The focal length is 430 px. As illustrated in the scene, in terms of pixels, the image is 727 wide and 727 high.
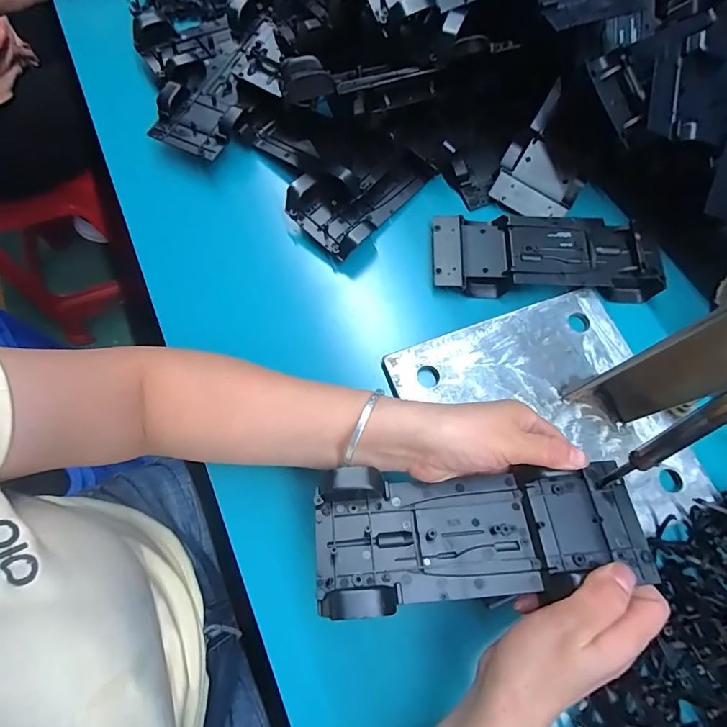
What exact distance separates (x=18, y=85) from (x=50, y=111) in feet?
0.165

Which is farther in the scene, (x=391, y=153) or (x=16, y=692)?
(x=391, y=153)

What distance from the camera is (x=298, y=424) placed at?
0.872 ft

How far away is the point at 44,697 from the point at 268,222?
1.193 feet

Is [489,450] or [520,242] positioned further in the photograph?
[520,242]

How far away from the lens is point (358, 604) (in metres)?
0.218

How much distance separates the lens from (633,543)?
252 mm

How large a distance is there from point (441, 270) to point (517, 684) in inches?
11.31

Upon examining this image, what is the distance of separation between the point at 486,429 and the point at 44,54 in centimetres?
87.6

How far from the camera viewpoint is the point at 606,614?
0.701ft

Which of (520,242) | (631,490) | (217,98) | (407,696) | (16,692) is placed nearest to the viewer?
(16,692)

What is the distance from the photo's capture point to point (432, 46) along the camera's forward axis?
1.140 feet

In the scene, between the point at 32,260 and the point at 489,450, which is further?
the point at 32,260

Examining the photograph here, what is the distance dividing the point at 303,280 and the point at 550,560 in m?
0.295

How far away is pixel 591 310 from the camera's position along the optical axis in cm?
36.8

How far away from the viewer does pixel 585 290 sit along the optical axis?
1.227 ft

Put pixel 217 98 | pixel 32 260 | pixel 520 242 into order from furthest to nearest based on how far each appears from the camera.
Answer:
pixel 32 260, pixel 217 98, pixel 520 242

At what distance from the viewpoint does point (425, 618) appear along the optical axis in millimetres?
310

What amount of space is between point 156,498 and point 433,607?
329mm

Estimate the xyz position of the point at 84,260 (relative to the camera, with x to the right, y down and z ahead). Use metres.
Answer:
(-0.777, -0.286, 1.195)

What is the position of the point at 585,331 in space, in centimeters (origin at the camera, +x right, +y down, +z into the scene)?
(18.7, -2.7, 36.1)

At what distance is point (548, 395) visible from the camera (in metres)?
0.342

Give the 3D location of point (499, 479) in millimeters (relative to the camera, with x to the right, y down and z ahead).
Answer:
(87, 74, 274)
